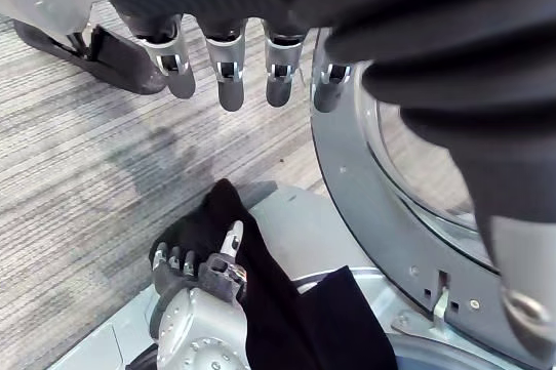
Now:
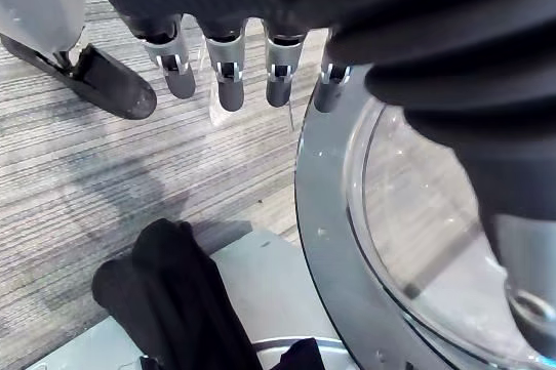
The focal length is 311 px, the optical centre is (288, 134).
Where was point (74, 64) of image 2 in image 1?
[87, 44]
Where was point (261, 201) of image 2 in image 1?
[282, 160]
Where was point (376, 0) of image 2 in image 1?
on the gripper
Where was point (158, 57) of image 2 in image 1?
on the gripper
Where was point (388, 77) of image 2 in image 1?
on the gripper
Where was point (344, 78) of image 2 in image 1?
on the gripper
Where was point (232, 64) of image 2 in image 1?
on the gripper
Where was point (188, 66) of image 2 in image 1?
on the gripper
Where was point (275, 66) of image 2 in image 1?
on the gripper
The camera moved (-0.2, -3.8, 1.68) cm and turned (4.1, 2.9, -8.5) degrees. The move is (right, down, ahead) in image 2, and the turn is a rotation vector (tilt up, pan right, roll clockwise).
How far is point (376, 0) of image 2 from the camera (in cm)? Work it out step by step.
Match in image 1: it moves with the camera, so can't triangulate
Depth by eye ≈ 6.2 cm
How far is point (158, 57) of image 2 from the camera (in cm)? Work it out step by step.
Match in image 1: it moves with the camera, so can't triangulate
Depth by eye ≈ 14.0 cm
